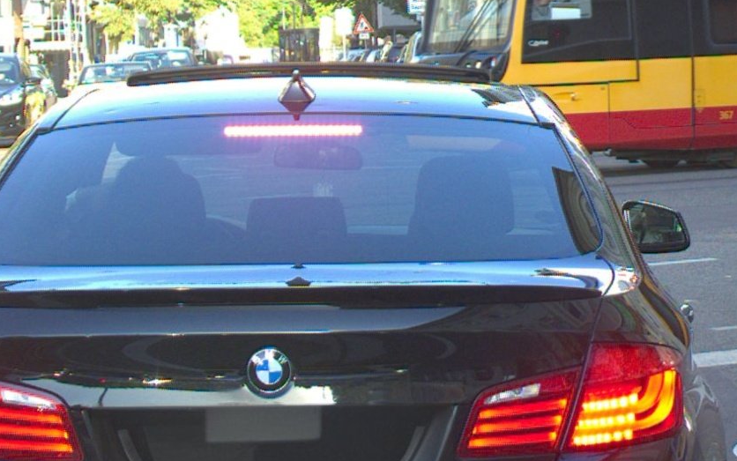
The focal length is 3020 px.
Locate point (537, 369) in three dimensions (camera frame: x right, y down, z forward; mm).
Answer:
(315, 259, 5647)

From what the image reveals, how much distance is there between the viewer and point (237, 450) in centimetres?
562

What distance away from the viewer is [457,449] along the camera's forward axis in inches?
225

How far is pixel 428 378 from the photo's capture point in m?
5.65

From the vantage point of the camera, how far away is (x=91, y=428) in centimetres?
564

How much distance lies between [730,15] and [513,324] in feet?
82.2

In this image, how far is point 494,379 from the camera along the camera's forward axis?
562cm

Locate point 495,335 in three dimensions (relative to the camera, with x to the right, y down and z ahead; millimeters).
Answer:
(237, 194, 5636)

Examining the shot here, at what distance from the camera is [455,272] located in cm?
570

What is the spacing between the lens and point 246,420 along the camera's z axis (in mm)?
5555

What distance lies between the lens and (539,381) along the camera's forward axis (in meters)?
5.64

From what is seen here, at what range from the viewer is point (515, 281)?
222 inches

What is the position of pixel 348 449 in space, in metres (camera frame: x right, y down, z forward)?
(-0.04, 0.40, 5.61)
